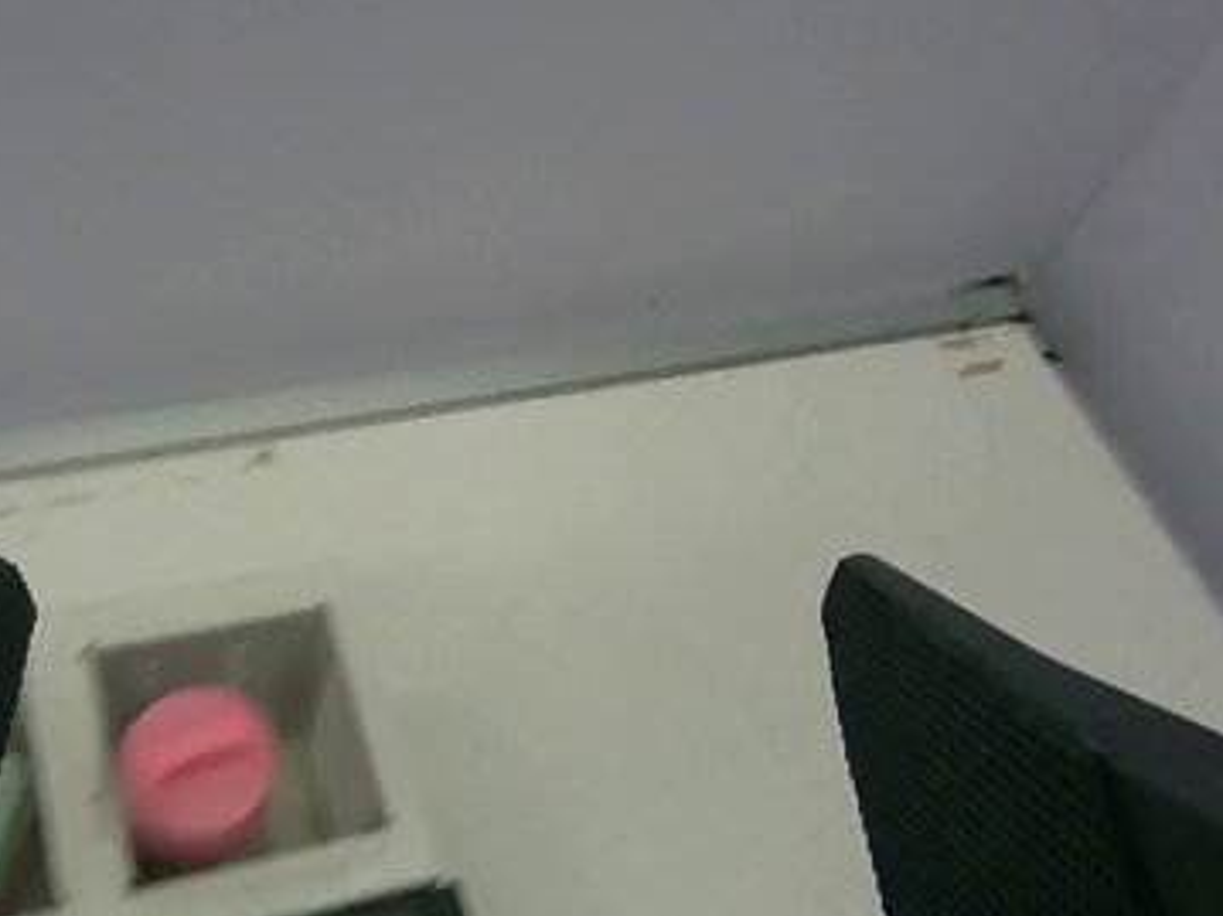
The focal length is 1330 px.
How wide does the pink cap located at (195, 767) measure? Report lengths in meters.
0.041 meters
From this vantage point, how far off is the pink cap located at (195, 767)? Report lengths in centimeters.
36.2 centimeters
